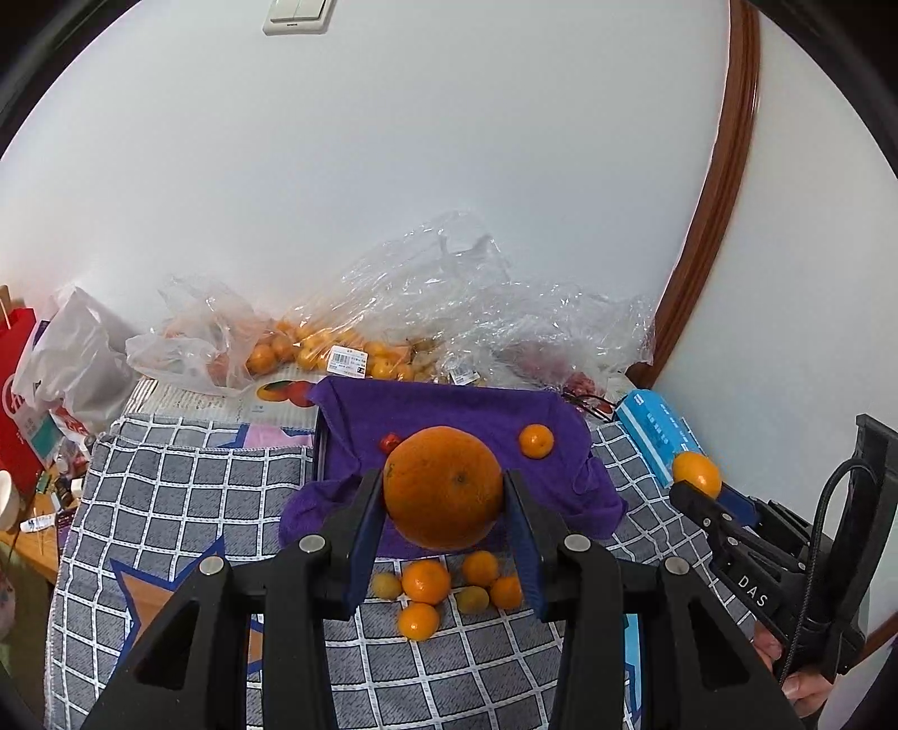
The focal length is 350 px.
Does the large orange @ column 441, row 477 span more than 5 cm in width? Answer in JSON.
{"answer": false}

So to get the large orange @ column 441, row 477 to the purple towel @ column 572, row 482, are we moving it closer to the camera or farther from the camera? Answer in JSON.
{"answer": "farther"}

